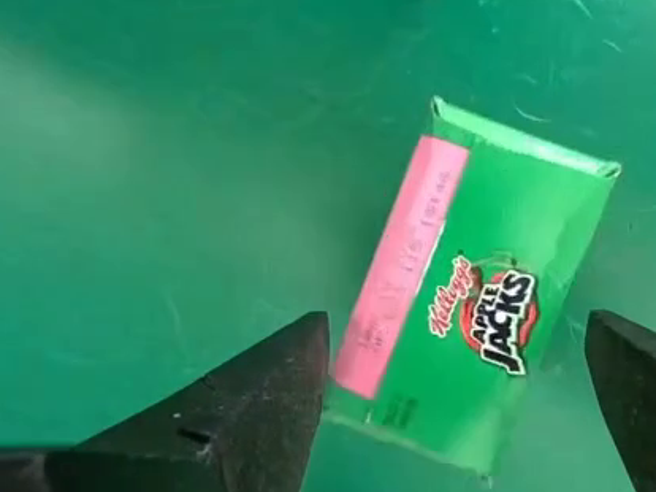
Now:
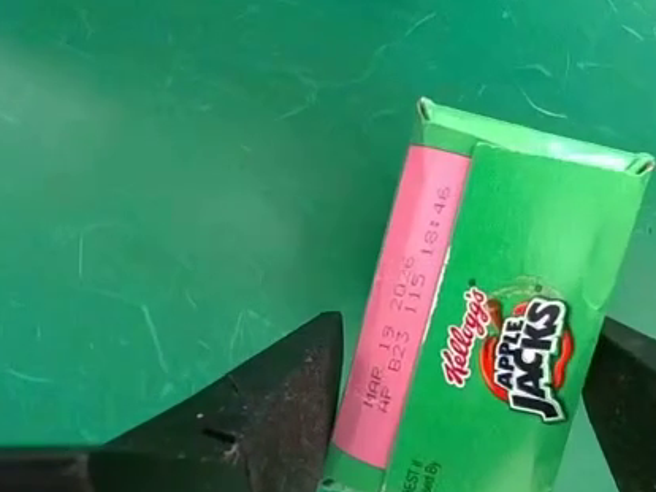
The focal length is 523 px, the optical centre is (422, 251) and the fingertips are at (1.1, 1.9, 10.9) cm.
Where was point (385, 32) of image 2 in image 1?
[387, 47]
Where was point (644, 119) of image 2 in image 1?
[623, 123]
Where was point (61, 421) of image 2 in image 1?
[91, 397]
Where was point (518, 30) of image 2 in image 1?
[507, 44]
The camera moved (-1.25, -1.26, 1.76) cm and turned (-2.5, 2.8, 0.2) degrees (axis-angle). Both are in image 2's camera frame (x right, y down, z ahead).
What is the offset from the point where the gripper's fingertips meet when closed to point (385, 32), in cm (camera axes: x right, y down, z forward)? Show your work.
Match in image 1: (387, 47)
Lens distortion: small
Corrected for the turn = (387, 47) rotated by (2.5, -2.8, -0.2) degrees = (360, 19)
Parallax in x = 360 - 385 = -25 px
Pixels from centre = 360 - 422 = -62 px
Depth = (focal length * move right - pixels from centre * move ahead) / parallax = (523 * (-1.25) - (-62) * 1.76) / (-25) = (-653.75 - (-109.12)) / (-25) = -544.63 / (-25) = 21.8 cm
Right of the camera = (x - centre x) * depth / focal length = (385 - 422) * 21.8 / 523 = -1.5 cm
Down from the camera = (y - centre y) * depth / focal length = (32 - 251) * 21.8 / 523 = -9.1 cm
Offset = (right, down, depth) - fingertips = (-1.5, -9.1, 21.8) - (1.1, 1.9, 10.9) = (-2.6, -11.0, 10.9) cm
Between the fingers? no
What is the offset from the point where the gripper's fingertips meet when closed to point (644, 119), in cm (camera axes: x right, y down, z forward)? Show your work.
Match in image 1: (623, 123)
Lens distortion: small
Corrected for the turn = (623, 123) rotated by (2.5, -2.8, -0.2) degrees = (596, 100)
Parallax in x = 596 - 644 = -48 px
Pixels from centre = 596 - 422 = 174 px
Depth = (focal length * move right - pixels from centre * move ahead) / parallax = (523 * (-1.25) - 174 * 1.76) / (-48) = (-653.75 - 306.24) / (-48) = -959.99 / (-48) = 20.0 cm
Right of the camera = (x - centre x) * depth / focal length = (644 - 422) * 20.0 / 523 = 8.5 cm
Down from the camera = (y - centre y) * depth / focal length = (119 - 251) * 20.0 / 523 = -5.0 cm
Offset = (right, down, depth) - fingertips = (8.5, -5.0, 20.0) - (1.1, 1.9, 10.9) = (7.4, -6.9, 9.1) cm
Between the fingers? no
